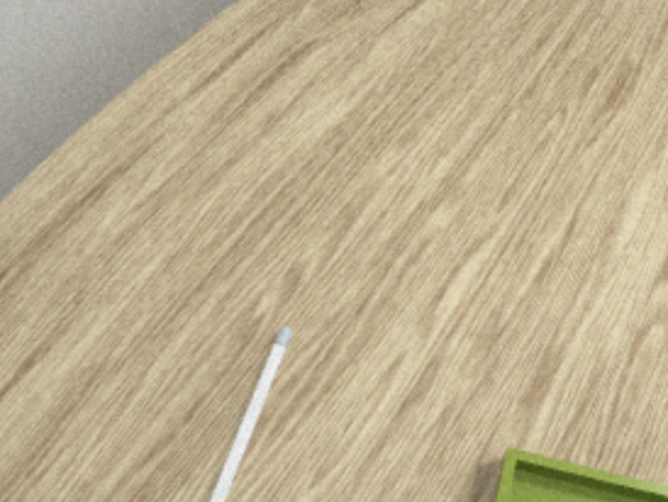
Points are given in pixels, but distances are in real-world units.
direct distance the spot at pixel (x=535, y=315)–the spot at pixel (x=127, y=113)	322 mm
the spot at pixel (x=525, y=325) depth estimate	375 mm
camera-to-spot at pixel (x=262, y=378) distance	352 mm
the pencil at pixel (x=245, y=427) observed depth	336 mm
the pencil at pixel (x=245, y=427)–the spot at pixel (x=162, y=266) distance	122 mm
distant one of the spot at pixel (x=330, y=54), the spot at pixel (x=540, y=286)	the spot at pixel (x=330, y=54)
